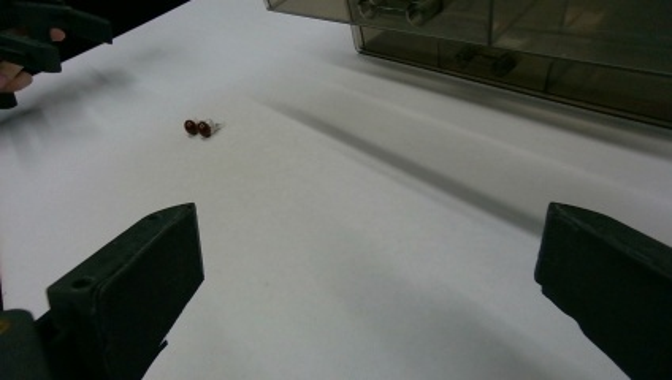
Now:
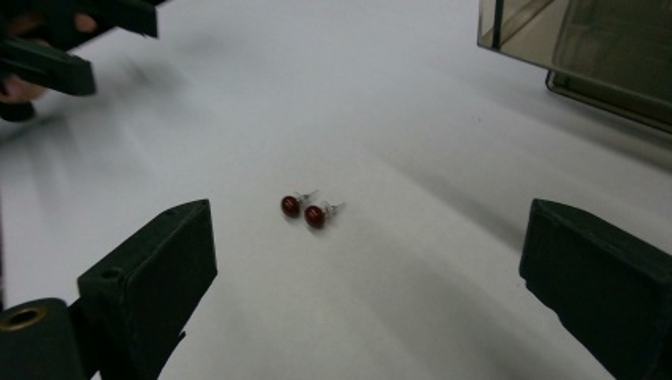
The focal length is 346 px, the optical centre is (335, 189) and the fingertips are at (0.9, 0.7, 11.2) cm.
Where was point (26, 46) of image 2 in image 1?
[11, 37]
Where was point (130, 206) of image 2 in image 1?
[88, 150]
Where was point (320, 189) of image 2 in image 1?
[213, 119]
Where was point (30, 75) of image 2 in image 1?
[13, 56]
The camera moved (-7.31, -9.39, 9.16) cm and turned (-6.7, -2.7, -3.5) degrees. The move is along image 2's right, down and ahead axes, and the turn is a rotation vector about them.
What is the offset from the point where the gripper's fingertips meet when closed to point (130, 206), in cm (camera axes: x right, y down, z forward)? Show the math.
Match in image 1: (88, 150)
Lens distortion: small
With the camera's turn undone = (88, 150) rotated by (6.7, 2.7, 3.5) degrees = (111, 96)
Parallax in y = 96 − 206 = -110 px
Pixels from centre = 96 − 189 = -93 px
Depth = (focal length × move down − pixels from centre × move ahead) / parallax = (346 × (-9.39) − (-93) × 9.16) / (-110) = (-3248.94 − (-851.88)) / (-110) = -2397.06 / (-110) = 21.8 cm
Right of the camera = (x − centre x) × depth / focal length = (130 − 335) × 21.8 / 346 = -12.9 cm
Down from the camera = (y − centre y) × depth / focal length = (206 − 189) × 21.8 / 346 = 1.1 cm
Offset = (right, down, depth) − fingertips = (-12.9, 1.1, 21.8) − (0.9, 0.7, 11.2) = (-13.8, 0.4, 10.6) cm
Is that point where the fingertips would close? no
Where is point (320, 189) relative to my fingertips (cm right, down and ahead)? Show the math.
Match in image 1: (213, 119)
Lens distortion: small
With the camera's turn undone = (213, 119) rotated by (6.7, 2.7, 3.5) degrees = (233, 70)
Parallax in y = 70 − 189 = -119 px
Pixels from centre = 70 − 189 = -119 px
Depth = (focal length × move down − pixels from centre × move ahead) / parallax = (346 × (-9.39) − (-119) × 9.16) / (-119) = (-3248.94 − (-1090.04)) / (-119) = -2158.9 / (-119) = 18.1 cm
Right of the camera = (x − centre x) × depth / focal length = (320 − 335) × 18.1 / 346 = -0.8 cm
Down from the camera = (y − centre y) × depth / focal length = (189 − 189) × 18.1 / 346 = 0.0 cm
Offset = (right, down, depth) − fingertips = (-0.8, 0.0, 18.1) − (0.9, 0.7, 11.2) = (-1.7, -0.7, 6.9) cm
Is that point where the fingertips would close? no
